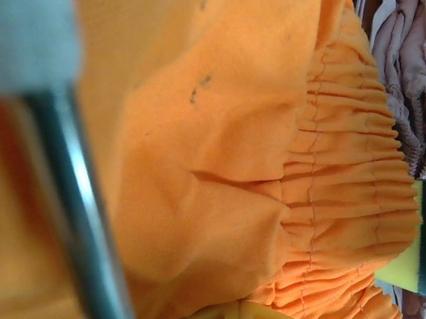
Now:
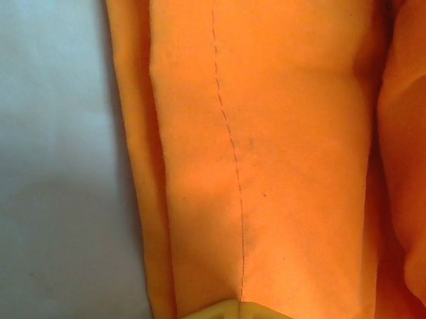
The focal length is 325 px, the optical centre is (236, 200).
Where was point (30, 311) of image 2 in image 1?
out of view
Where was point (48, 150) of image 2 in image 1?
out of view
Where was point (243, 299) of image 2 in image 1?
moved
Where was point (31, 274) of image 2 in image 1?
out of view
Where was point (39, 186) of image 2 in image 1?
out of view
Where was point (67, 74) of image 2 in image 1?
out of view
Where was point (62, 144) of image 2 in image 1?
out of view
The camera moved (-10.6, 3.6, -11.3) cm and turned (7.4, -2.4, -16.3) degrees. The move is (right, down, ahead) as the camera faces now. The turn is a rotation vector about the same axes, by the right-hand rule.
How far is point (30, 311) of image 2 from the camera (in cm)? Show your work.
Match in image 1: out of view, so can't triangulate
Depth ≈ 5.9 cm
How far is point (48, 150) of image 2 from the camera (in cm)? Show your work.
Match in image 1: out of view, so can't triangulate
Depth ≈ 6.1 cm
